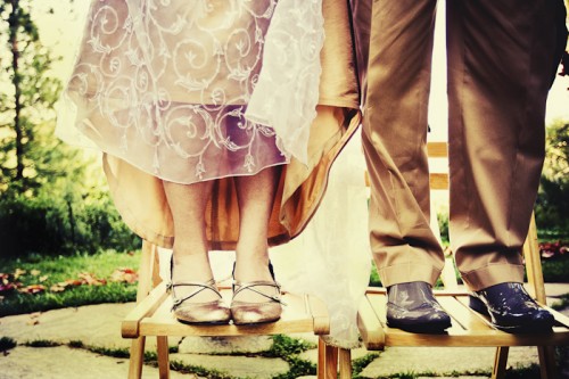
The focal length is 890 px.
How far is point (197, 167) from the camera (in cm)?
213.3
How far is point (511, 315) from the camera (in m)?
2.015
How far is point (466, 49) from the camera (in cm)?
216.8
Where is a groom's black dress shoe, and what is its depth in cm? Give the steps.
Pixel: (511, 309)
Edges: (471, 294), (552, 324)
Size in the image = sqrt((552 - 471)**2 + (324 - 294)**2) = 86 px
True size ~ 19.8 cm
Depth = focal length * true size / size in the image = 890 * 19.8 / 86 = 204.9 cm
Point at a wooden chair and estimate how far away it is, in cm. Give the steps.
Pixel: (168, 326)
Edges: (128, 314), (328, 328)
Size in the image = sqrt((328 - 128)**2 + (328 - 314)**2) = 200 px
True size ~ 47.5 cm
Depth = focal length * true size / size in the image = 890 * 47.5 / 200 = 211.4 cm
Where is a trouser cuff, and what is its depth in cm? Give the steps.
Pixel: (409, 273)
Edges: (379, 274), (440, 271)
Size in the image = sqrt((440 - 379)**2 + (274 - 271)**2) = 61 px
True size ~ 14.5 cm
Depth = focal length * true size / size in the image = 890 * 14.5 / 61 = 211.6 cm
